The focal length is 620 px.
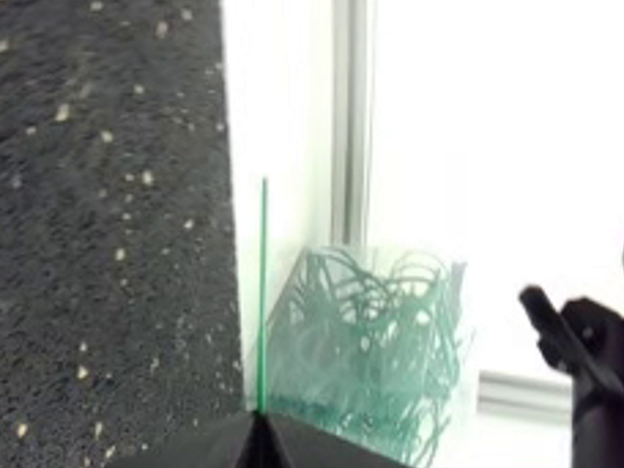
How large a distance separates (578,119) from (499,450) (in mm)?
444

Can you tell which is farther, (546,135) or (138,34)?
(546,135)

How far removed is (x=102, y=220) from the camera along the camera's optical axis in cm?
22.4

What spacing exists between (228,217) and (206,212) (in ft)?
0.11

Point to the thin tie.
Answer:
(258,307)

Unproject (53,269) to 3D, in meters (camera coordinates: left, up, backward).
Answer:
(0.087, -0.012, -0.197)

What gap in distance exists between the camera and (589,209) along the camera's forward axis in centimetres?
71.0

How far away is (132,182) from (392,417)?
261mm

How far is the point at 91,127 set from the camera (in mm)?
208

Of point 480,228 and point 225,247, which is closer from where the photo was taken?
point 225,247

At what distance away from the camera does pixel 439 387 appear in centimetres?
42.9

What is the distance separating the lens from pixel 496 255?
774mm

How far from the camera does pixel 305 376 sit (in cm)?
46.1

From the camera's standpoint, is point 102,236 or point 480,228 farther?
point 480,228

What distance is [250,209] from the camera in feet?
1.46

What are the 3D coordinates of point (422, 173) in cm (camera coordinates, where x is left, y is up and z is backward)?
(-13.4, 7.3, -74.5)

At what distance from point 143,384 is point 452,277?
0.35m

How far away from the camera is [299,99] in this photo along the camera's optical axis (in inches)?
21.53
